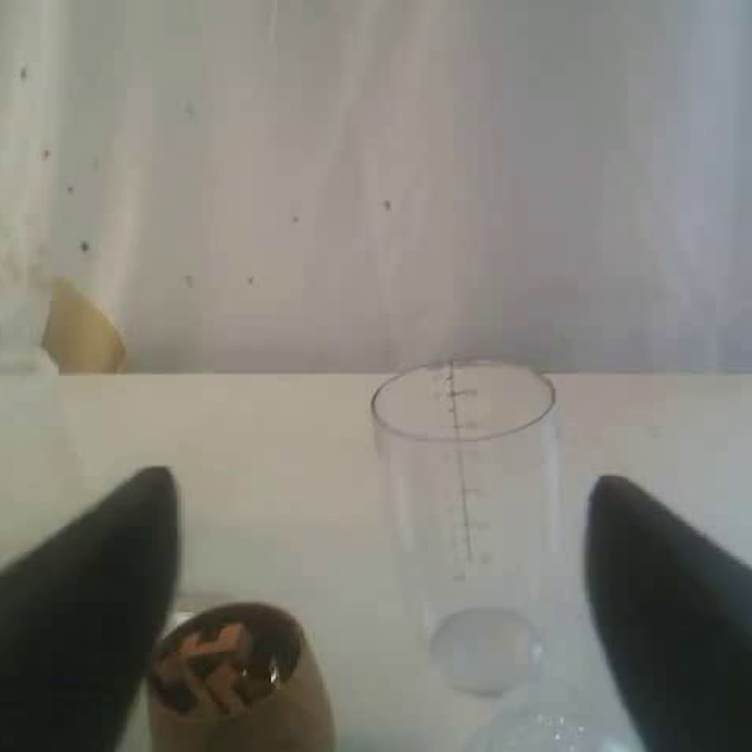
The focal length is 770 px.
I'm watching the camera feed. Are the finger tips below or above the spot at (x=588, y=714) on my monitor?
In the frame, the finger tips are above the spot at (x=588, y=714).
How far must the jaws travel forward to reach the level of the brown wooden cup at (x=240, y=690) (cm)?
12.7 centimeters or so.
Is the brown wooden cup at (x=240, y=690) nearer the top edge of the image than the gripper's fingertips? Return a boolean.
False.
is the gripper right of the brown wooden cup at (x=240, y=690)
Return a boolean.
True
